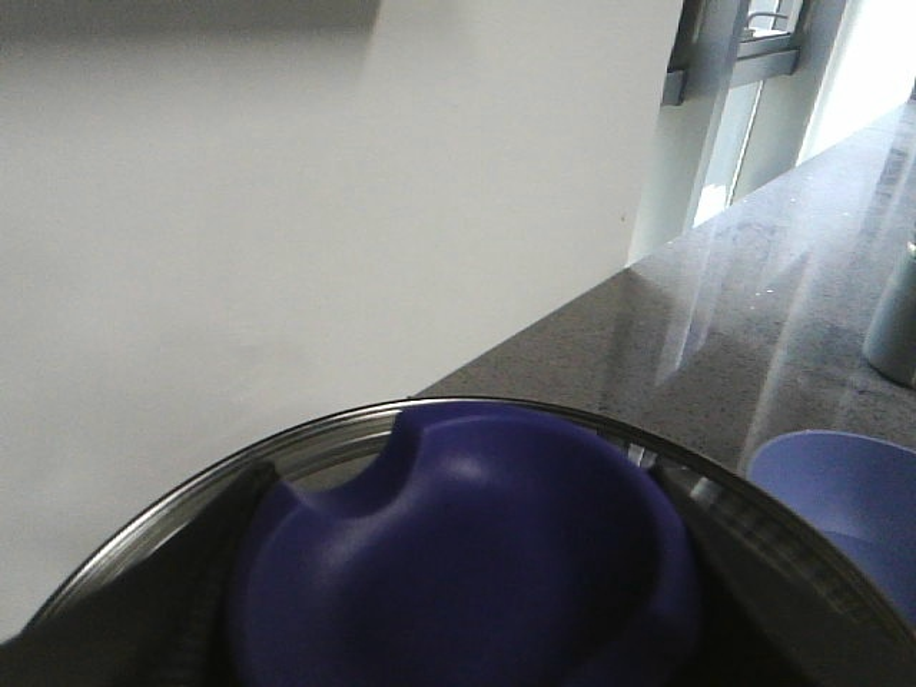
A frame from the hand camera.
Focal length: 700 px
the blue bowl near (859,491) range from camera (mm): 426
